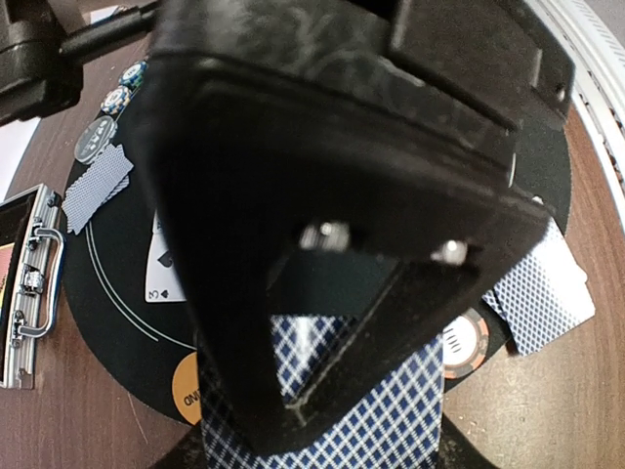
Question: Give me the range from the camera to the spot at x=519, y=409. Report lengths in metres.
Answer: The camera is 0.145 m from the spot at x=519, y=409.

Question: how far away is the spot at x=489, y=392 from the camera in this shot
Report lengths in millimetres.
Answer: 153 mm from the camera.

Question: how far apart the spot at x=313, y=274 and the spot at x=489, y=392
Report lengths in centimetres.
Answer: Estimated: 12.4 cm.

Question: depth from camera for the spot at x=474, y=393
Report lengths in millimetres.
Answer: Somewhere near 155 mm.

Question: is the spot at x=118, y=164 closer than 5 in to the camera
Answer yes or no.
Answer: No

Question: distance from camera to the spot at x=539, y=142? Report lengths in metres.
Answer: About 0.199 m from the camera.

